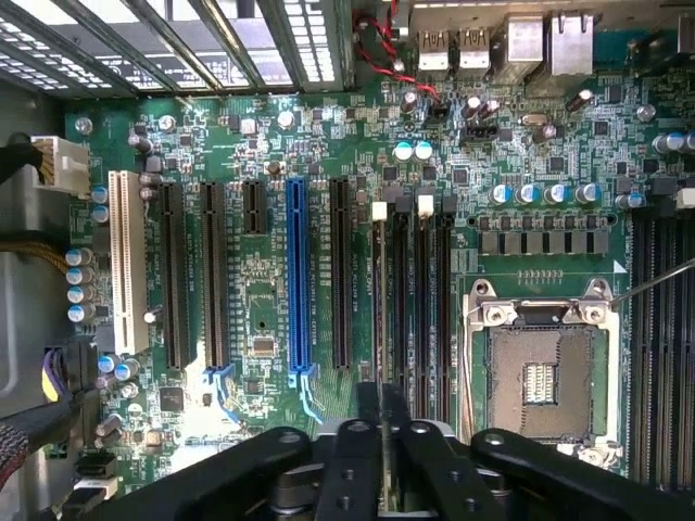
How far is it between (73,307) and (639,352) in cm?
27.3

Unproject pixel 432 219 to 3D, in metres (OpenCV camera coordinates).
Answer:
(0.041, -0.022, 0.203)

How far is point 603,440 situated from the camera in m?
0.206

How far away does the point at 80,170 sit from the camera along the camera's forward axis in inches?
7.96

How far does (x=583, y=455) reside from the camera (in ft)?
0.675

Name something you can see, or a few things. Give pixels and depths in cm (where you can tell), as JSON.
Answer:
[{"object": "motherboard", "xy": [262, 314], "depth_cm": 21.1}, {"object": "ram", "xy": [384, 422]}]

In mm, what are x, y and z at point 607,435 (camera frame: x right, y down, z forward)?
(127, 83, 206)

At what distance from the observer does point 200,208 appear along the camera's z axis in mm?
207

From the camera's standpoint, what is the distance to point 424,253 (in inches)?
8.01

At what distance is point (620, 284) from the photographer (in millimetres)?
204

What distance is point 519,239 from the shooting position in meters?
0.200

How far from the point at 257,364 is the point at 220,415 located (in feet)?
0.107

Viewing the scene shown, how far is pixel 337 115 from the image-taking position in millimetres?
205

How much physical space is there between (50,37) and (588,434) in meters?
0.282

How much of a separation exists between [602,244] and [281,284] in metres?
0.153
